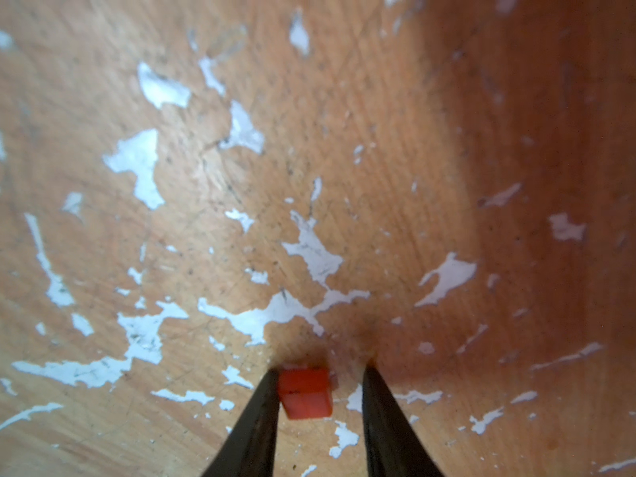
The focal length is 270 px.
Prompt: From the camera's viewpoint, is the small orange plastic cap at column 305, row 392 closer in than the wooden table at column 485, row 165? (Y/N)
Response: N

Prompt: Estimate the camera's range to point column 528, row 237. (Unit: m) Digits only.
Response: 0.066

Prompt: Camera-to-point column 38, row 208 range, in m? Digits only.
Response: 0.064

Prompt: Let me check the distance from the small orange plastic cap at column 305, row 392 to the wooden table at column 485, row 165. (Unit: m) Digits only.
Response: 0.082

Prompt: Need depth of point column 547, row 272 from the camera. (Unit: m) Digits only.
Response: 0.072

